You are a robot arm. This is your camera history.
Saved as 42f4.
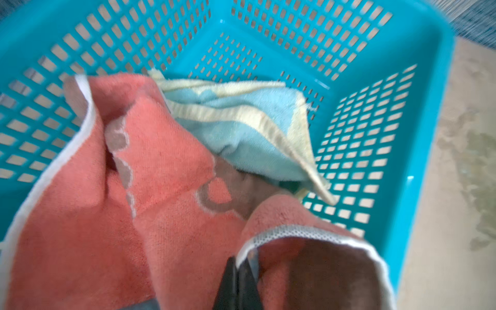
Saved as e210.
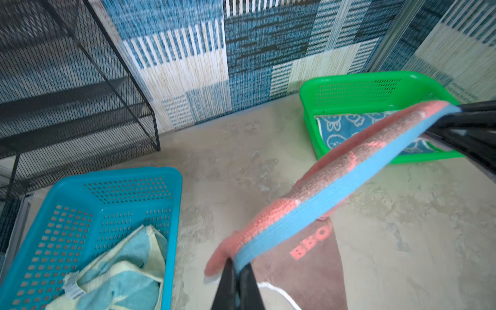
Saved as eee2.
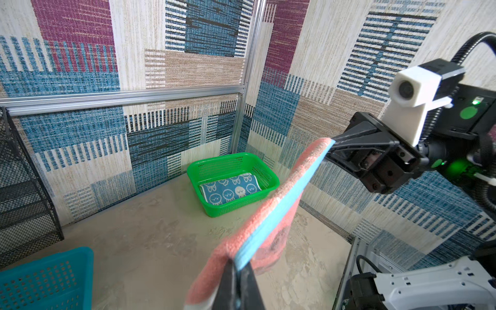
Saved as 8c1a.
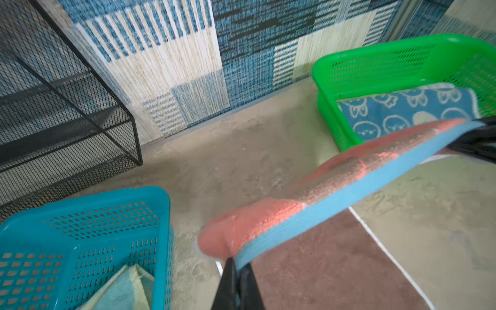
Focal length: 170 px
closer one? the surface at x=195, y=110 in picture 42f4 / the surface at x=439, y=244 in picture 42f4 surface at x=195, y=110 in picture 42f4
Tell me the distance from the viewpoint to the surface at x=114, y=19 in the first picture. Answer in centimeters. 13.8
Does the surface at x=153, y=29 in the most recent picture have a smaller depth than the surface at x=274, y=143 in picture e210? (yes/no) yes
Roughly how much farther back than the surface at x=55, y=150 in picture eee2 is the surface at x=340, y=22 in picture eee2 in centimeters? 10.4
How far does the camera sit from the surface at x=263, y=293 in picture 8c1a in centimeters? 27.0
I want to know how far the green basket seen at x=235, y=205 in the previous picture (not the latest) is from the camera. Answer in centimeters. 69.2
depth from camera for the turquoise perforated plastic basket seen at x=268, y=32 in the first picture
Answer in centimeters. 23.4
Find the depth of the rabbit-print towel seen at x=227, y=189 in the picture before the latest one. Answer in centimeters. 75.6
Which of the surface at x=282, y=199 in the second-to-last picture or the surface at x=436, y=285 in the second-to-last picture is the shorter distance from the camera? surface at x=282, y=199 in the second-to-last picture
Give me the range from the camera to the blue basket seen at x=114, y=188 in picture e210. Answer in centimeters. 37.7
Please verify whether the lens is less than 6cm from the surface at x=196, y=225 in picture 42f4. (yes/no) no
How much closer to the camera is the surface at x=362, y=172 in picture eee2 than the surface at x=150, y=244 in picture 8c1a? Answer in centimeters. 7.5
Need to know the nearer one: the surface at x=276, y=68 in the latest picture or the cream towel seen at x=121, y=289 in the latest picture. cream towel seen at x=121, y=289 in the latest picture
